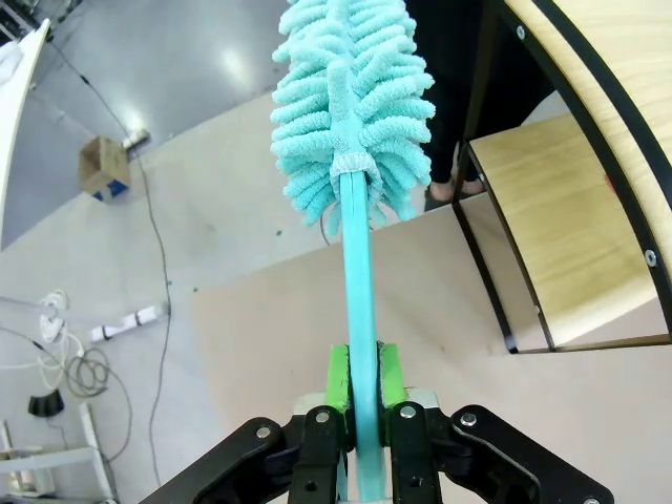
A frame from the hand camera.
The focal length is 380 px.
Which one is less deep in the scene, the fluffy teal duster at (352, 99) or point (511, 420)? fluffy teal duster at (352, 99)
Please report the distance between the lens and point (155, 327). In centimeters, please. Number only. 151.6
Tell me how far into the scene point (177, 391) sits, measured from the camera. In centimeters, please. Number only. 142.6
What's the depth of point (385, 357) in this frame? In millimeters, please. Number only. 136
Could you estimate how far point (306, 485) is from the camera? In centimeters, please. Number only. 8.0
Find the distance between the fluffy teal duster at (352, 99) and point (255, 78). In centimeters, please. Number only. 185.1
